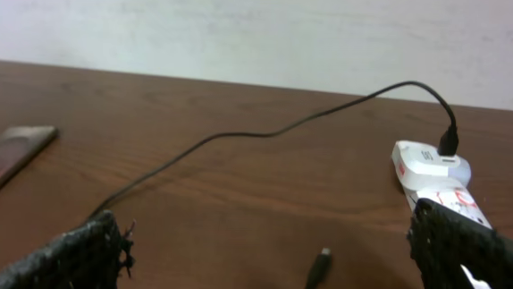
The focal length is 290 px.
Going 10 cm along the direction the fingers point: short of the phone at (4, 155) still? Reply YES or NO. YES
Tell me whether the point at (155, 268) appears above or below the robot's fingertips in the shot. The point at (155, 268) appears below the robot's fingertips in the shot.
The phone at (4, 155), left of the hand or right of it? Compared with the jaws, the phone at (4, 155) is off to the left.
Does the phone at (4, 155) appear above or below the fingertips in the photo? The phone at (4, 155) appears above the fingertips in the photo.
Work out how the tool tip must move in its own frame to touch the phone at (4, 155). In the gripper frame, the offset from the fingertips to the phone at (4, 155) is 33.9 cm to the left, 12.3 cm down and 25.8 cm forward.
